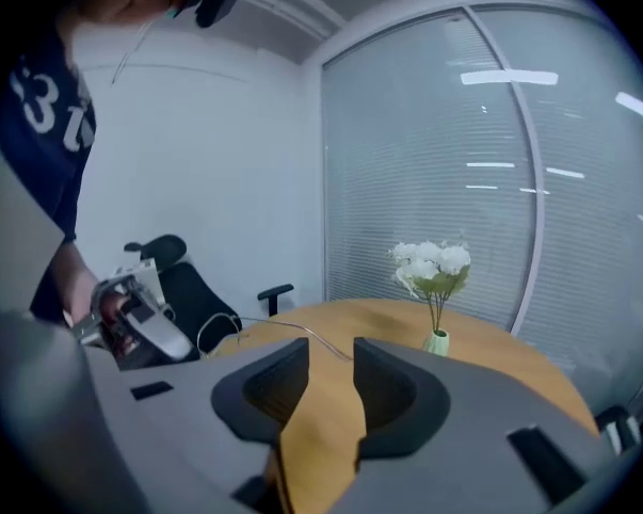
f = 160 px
Q: Depth estimate for the spot at pixel (263, 237), please. (Unit: inches) Leave out the unit.
A: 41.3
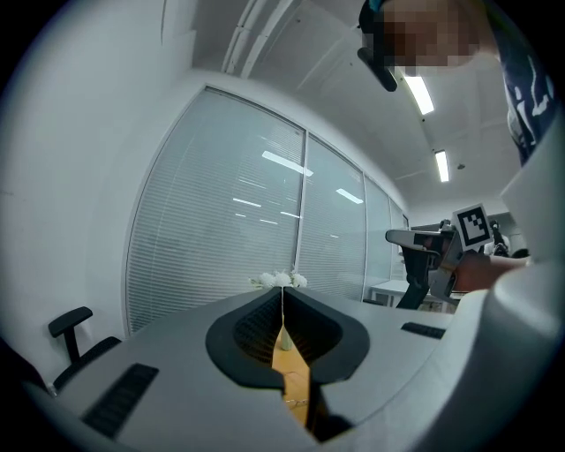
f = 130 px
Q: Depth estimate for the spot at pixel (336, 285), please. (Unit: inches) Leave out the unit.
A: 46.7
